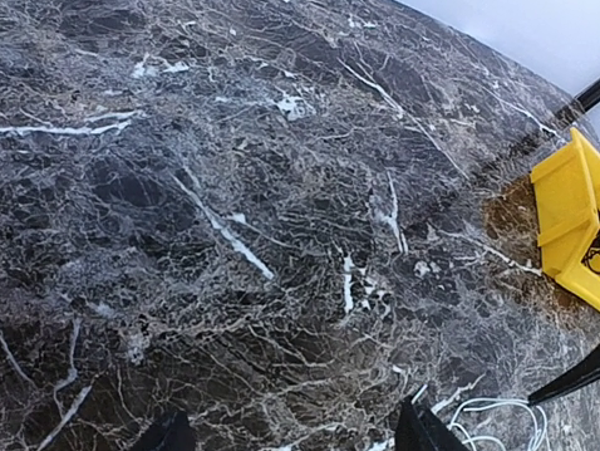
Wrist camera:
Question: depth of the surface at 507,254
Answer: 37.5 cm.

Question: depth of the surface at 158,206
Answer: 24.0 cm.

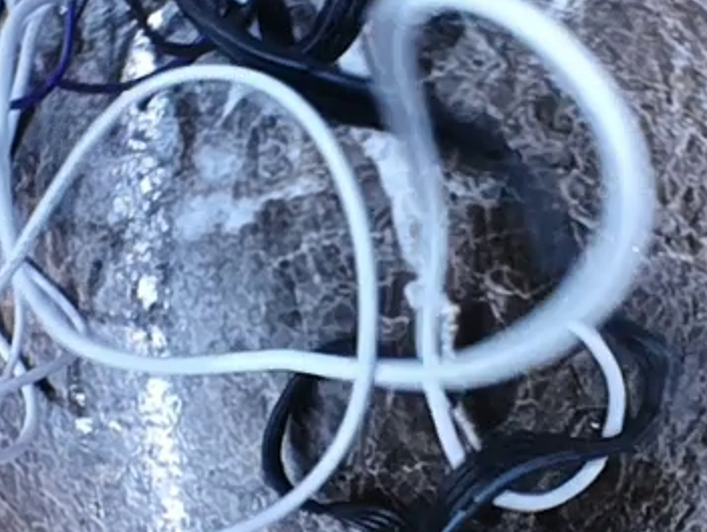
Question: depth of the surface at 613,289
Answer: 11.2 cm.

Question: depth of the surface at 583,518
Answer: 11.7 cm.

